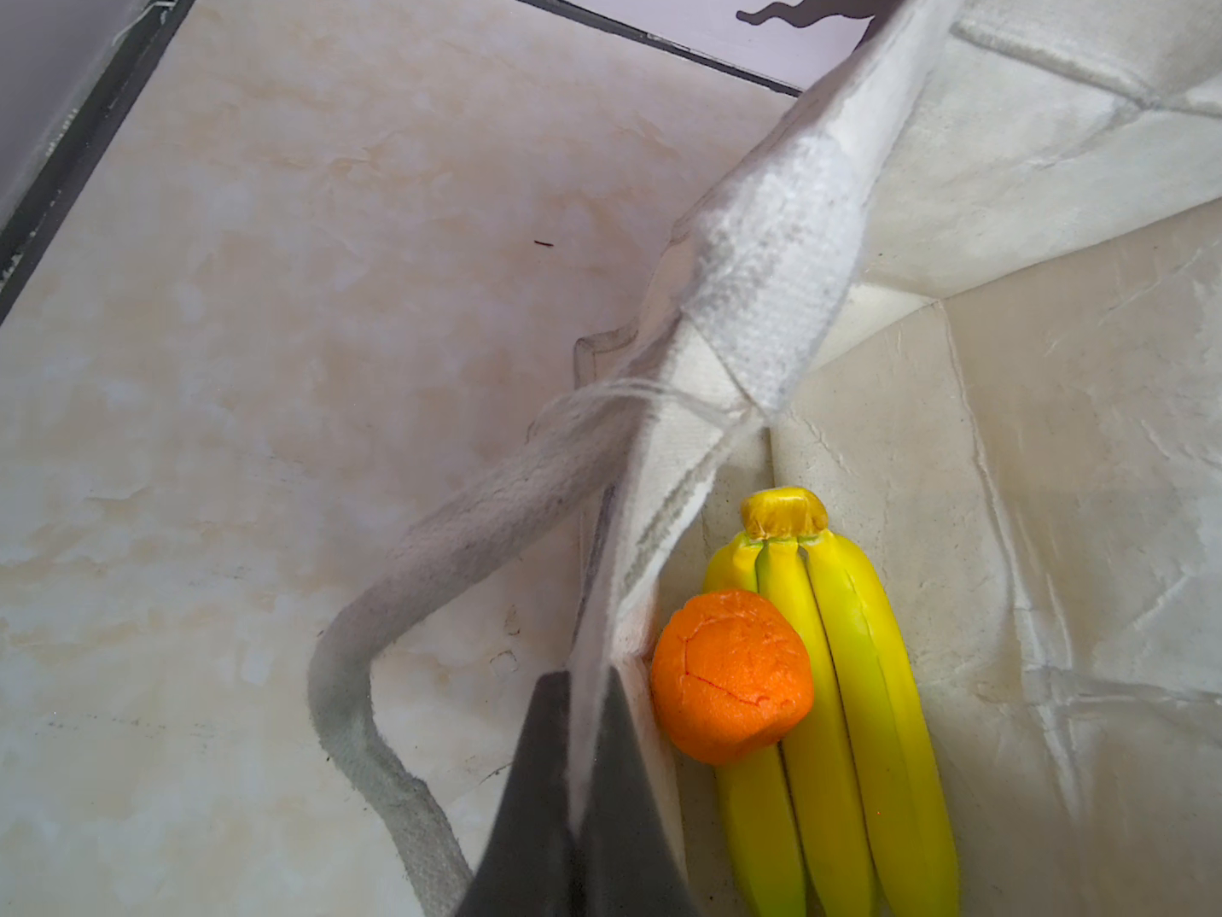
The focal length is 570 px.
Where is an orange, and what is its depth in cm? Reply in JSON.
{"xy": [729, 658], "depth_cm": 25.3}
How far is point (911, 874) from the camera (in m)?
0.24
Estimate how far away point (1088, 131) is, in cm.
14.8
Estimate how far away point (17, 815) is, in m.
0.23
